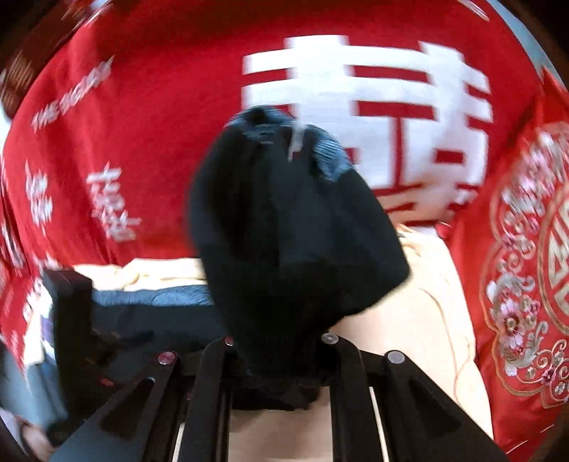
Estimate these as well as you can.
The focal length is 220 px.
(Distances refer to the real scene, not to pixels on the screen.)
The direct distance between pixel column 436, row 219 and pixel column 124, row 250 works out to 54.4 cm.
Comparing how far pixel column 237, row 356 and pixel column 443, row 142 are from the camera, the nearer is pixel column 237, row 356.
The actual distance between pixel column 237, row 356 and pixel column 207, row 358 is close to 1.2 cm.
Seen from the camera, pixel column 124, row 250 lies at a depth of 34.0 cm.
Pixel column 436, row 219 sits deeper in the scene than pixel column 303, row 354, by 20.3 cm.
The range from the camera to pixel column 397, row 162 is 22.5 cm.
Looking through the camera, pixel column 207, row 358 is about 6.8 cm away.
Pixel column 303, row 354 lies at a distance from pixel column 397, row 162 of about 24.3 cm.
